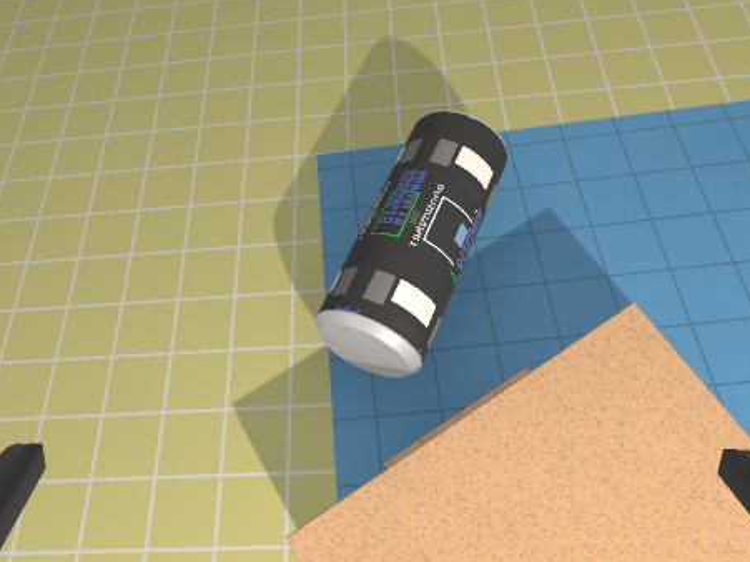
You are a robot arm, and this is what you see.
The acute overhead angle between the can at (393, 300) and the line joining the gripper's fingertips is 65 degrees.
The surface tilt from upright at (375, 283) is 86 degrees.
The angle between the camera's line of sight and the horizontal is 60 degrees.
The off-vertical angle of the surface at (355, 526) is 78 degrees.
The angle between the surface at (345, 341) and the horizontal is 90 degrees.
